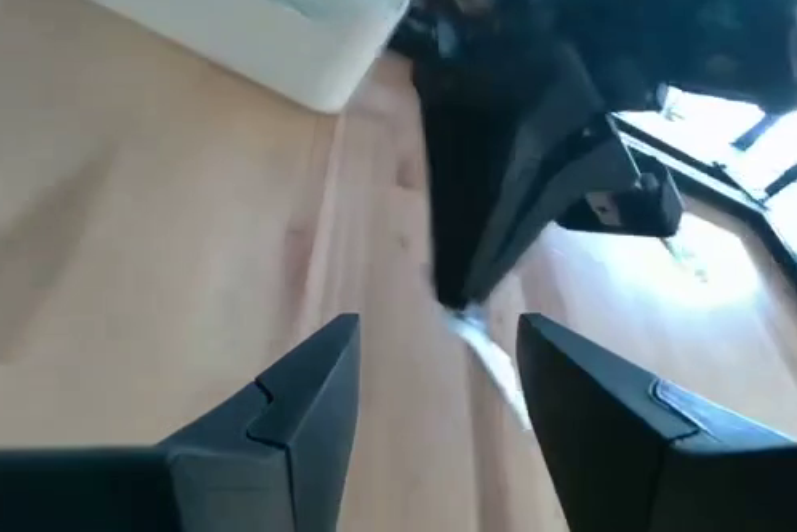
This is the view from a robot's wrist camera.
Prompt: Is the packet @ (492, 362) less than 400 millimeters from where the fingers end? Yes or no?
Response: Yes.

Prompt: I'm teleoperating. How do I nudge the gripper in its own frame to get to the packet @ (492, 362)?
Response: Right by 38 millimeters, then down by 97 millimeters, then forward by 137 millimeters.

